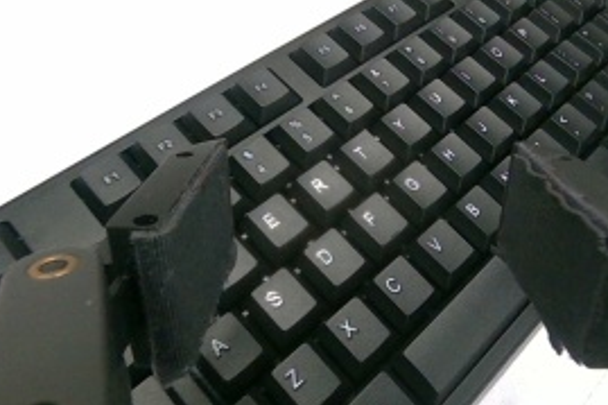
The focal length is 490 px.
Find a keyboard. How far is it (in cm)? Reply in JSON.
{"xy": [579, 53], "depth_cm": 19.3}
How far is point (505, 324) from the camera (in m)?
0.141
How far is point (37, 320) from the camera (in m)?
0.064
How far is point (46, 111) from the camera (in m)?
0.172
